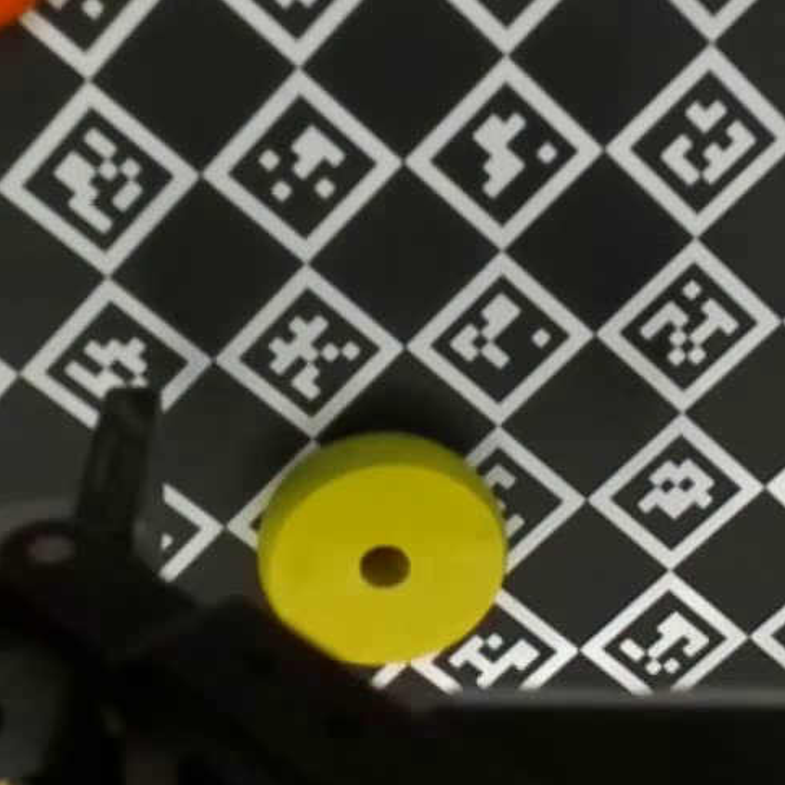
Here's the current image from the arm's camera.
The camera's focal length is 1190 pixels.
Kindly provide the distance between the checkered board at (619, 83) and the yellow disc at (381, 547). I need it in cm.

~7.6 centimetres

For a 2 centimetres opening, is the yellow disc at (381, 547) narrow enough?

nope

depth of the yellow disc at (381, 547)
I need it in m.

~0.180 metres

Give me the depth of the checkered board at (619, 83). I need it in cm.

~16.2 centimetres

